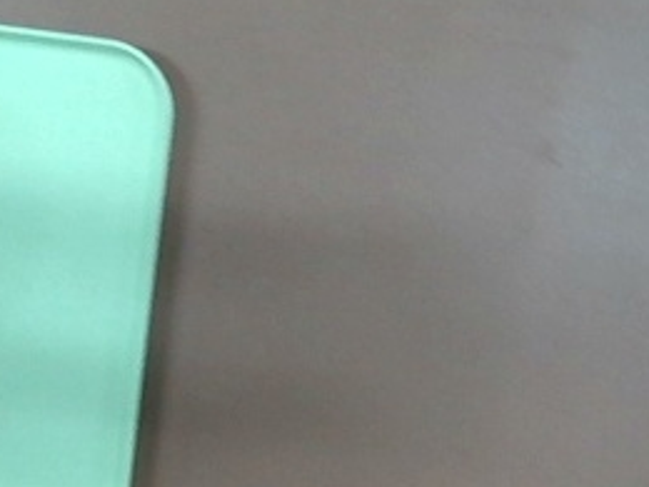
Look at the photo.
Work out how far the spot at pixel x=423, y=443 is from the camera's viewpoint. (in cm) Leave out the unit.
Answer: 48.6
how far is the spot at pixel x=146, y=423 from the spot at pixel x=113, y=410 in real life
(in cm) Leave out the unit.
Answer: 1.8
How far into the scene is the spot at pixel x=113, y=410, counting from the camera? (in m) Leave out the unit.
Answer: 0.505
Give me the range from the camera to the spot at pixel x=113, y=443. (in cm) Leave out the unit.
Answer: 50.6
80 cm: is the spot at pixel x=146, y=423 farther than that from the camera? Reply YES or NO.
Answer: NO
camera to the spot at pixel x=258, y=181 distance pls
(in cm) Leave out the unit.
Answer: 49.3
